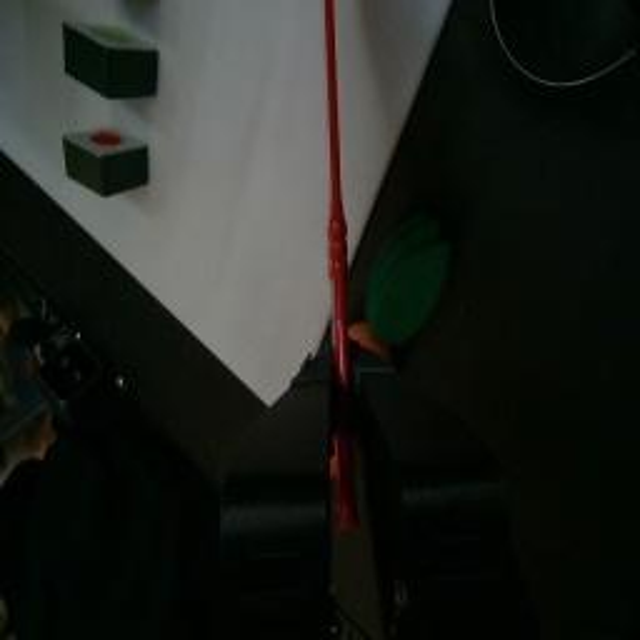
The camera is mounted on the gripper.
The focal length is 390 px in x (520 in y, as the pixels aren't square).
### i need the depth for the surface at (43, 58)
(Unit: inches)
Approximately 11.2 inches.

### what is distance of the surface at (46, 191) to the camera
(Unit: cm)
Looks like 33.0 centimetres.

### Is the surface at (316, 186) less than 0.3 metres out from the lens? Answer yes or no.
Yes

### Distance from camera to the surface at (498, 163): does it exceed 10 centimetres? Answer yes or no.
Yes

